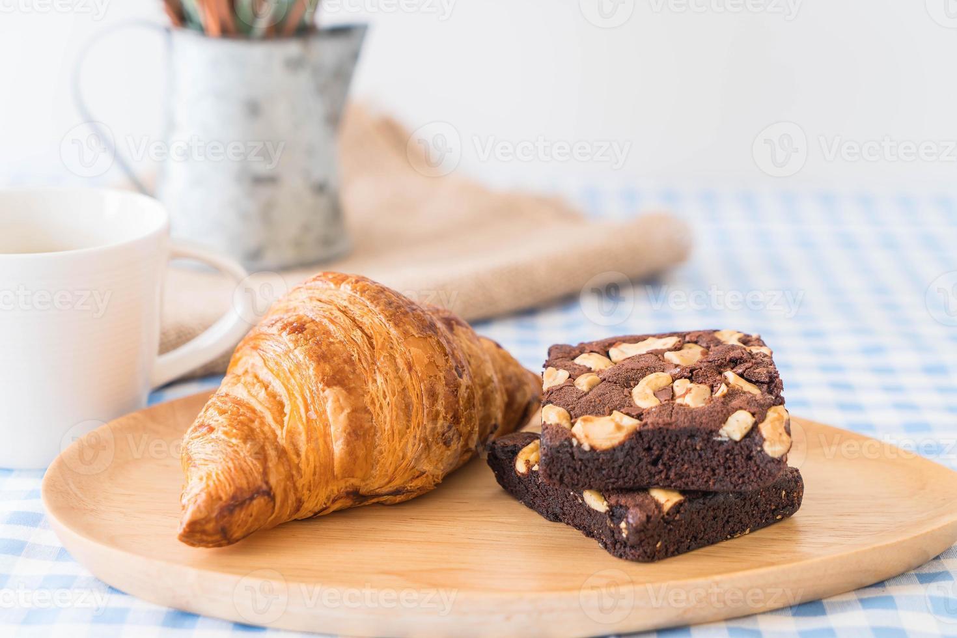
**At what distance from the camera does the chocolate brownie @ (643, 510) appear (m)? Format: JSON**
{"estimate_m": 0.479}

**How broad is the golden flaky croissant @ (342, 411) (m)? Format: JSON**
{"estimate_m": 0.075}

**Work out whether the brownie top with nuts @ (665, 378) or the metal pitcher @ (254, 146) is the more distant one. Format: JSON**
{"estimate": "metal pitcher"}

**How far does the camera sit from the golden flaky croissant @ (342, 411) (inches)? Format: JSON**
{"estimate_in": 19.6}

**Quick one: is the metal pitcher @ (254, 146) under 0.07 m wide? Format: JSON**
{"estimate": false}

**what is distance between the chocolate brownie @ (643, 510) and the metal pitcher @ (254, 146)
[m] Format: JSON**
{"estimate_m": 0.340}

